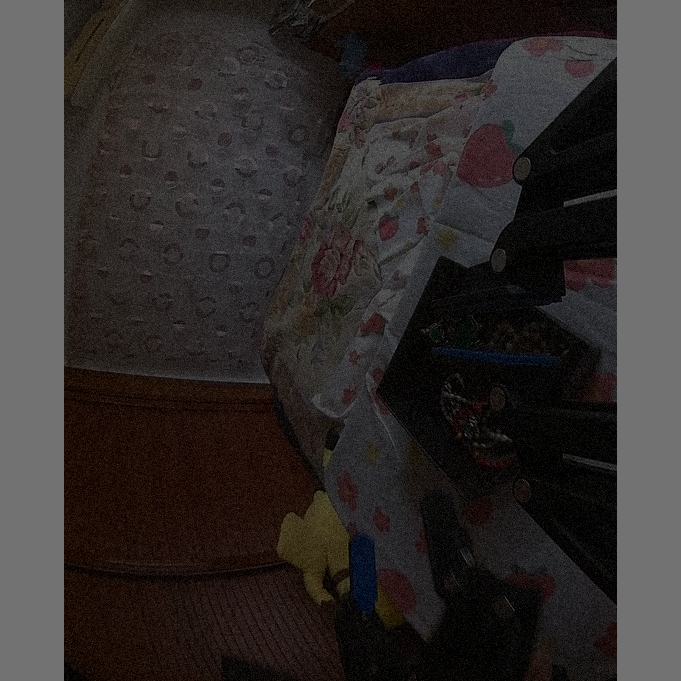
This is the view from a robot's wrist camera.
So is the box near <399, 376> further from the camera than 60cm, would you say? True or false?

false

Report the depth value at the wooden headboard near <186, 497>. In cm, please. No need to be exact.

Its depth is about 75cm.

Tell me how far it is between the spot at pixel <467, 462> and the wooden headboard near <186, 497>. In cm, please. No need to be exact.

The distance is about 90cm.

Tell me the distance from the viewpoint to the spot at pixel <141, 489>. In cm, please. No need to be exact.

Roughly 69cm from the viewpoint.

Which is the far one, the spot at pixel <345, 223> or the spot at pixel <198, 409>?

The farther one is the spot at pixel <198, 409>.

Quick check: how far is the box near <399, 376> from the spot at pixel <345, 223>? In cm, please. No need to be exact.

Around 84cm.

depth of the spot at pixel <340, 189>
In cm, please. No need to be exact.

Approximately 102cm.

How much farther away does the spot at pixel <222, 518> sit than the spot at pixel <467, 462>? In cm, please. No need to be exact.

by 54cm

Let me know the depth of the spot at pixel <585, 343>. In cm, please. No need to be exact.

Somewhere near 11cm.

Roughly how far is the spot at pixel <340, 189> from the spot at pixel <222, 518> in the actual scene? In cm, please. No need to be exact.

Straight line: 119cm.

